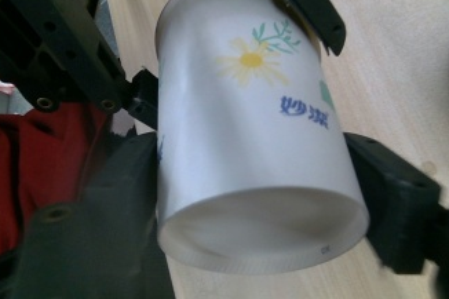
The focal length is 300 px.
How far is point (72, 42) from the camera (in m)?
0.090
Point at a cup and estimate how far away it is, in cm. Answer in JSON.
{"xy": [254, 127], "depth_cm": 6.0}
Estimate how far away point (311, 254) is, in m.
0.080
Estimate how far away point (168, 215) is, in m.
0.062
